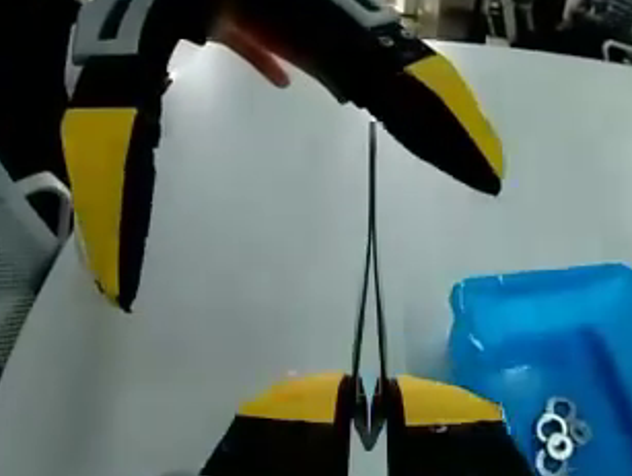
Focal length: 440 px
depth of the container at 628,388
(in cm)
19.9
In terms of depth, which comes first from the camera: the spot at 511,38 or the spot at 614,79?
spot at 614,79
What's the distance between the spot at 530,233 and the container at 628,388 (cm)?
15.2
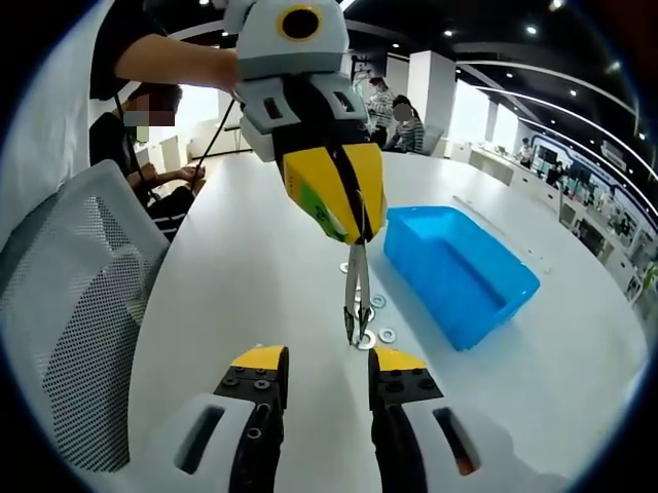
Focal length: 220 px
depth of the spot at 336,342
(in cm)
16.0
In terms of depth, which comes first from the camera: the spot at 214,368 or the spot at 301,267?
spot at 214,368
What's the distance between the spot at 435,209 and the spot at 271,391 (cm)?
27.0
